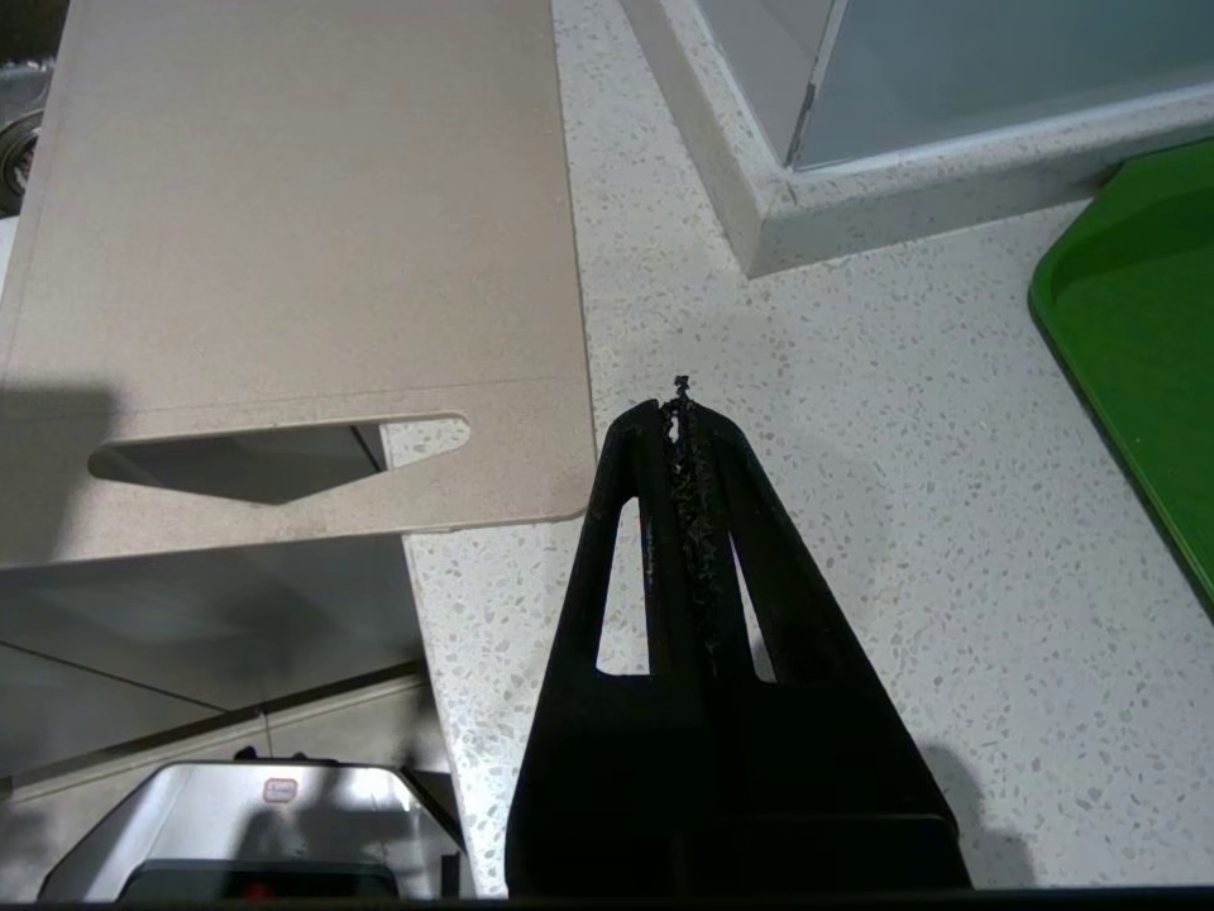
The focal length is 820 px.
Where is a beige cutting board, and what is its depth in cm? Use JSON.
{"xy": [291, 267], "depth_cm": 35.0}
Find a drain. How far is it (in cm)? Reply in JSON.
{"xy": [10, 149], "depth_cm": 64.3}
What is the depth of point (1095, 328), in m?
0.350
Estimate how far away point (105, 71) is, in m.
0.397
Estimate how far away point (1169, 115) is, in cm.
34.8
